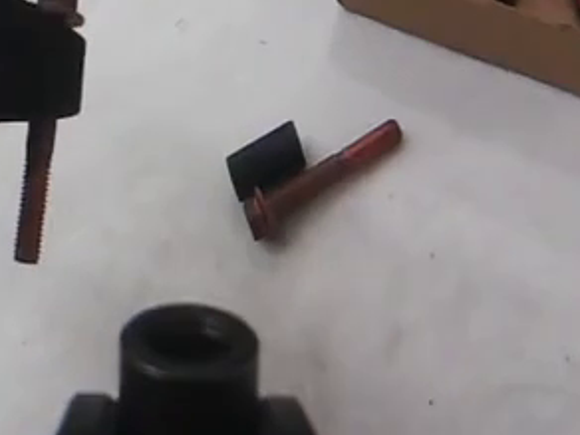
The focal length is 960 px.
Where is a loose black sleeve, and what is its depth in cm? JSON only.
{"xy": [265, 159], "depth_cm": 37.1}
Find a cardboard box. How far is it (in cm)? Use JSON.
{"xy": [489, 36], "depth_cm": 35.6}
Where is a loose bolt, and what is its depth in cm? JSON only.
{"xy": [328, 177], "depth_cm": 36.9}
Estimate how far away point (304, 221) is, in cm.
36.9
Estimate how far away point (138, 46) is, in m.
0.449
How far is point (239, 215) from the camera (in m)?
0.382
